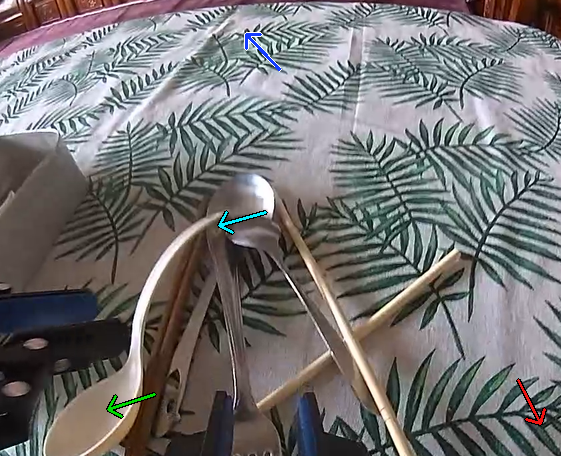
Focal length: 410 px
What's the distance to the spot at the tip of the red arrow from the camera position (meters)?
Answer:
0.15
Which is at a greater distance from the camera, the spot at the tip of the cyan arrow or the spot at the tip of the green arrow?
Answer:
spot at the tip of the cyan arrow
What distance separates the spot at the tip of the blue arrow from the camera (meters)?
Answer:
0.48
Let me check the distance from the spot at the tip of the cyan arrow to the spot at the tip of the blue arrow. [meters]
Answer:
0.34
